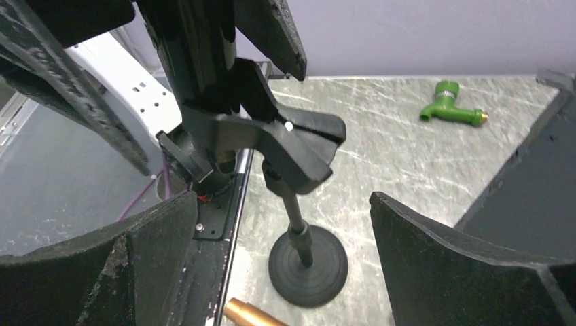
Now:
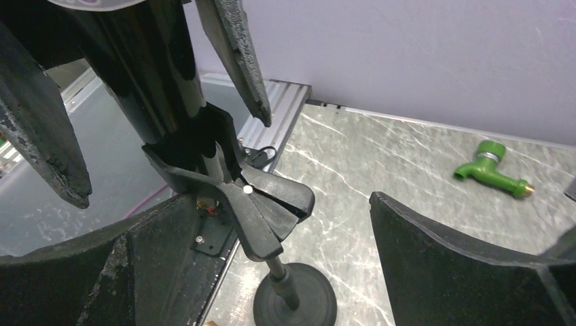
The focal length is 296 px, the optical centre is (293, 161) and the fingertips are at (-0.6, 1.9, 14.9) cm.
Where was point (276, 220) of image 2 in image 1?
[319, 149]
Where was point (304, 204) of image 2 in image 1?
[339, 130]
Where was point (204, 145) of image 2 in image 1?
[233, 97]
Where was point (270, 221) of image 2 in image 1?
[315, 150]
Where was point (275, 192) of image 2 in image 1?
[312, 125]
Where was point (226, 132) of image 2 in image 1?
[257, 81]
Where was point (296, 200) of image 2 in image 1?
[331, 129]
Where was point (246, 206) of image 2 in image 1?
[292, 141]
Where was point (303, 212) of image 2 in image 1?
[340, 138]
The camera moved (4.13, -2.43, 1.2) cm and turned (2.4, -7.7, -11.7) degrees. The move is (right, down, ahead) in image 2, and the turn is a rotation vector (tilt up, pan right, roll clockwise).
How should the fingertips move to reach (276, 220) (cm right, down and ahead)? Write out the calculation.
In image 1: (319, 149)
Lens distortion: small
Without the rotation = (319, 149) rotated by (-2.4, 7.7, 11.7) degrees = (360, 171)
Disparity in x = 360 - 276 = 84 px
Pixels from centre = 360 - 293 = 67 px
Depth = (focal length × move right - pixels from centre × move ahead) / disparity = (296 × 4.13 - 67 × 1.2) / 84 = (1222.48 - 80.4) / 84 = 1142.08 / 84 = 13.6 cm
Right of the camera = (x - centre x) × depth / focal length = (276 - 293) × 13.6 / 296 = -0.8 cm
Down from the camera = (y - centre y) × depth / focal length = (220 - 161) × 13.6 / 296 = 2.7 cm
Offset = (right, down, depth) - fingertips = (-0.8, 2.7, 13.6) - (-0.6, 1.9, 14.9) = (-0.2, 0.8, -1.3) cm
Between the fingers? yes
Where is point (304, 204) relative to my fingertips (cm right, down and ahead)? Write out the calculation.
In image 1: (339, 130)
Lens distortion: small
Without the rotation = (339, 130) rotated by (-2.4, 7.7, 11.7) degrees = (385, 156)
Disparity in x = 385 - 304 = 81 px
Pixels from centre = 385 - 293 = 92 px
Depth = (focal length × move right - pixels from centre × move ahead) / disparity = (296 × 4.13 - 92 × 1.2) / 81 = (1222.48 - 110.4) / 81 = 1112.08 / 81 = 13.7 cm
Right of the camera = (x - centre x) × depth / focal length = (304 - 293) × 13.7 / 296 = 0.5 cm
Down from the camera = (y - centre y) × depth / focal length = (204 - 161) × 13.7 / 296 = 2.0 cm
Offset = (right, down, depth) - fingertips = (0.5, 2.0, 13.7) - (-0.6, 1.9, 14.9) = (1.1, 0.1, -1.2) cm
Between the fingers? yes
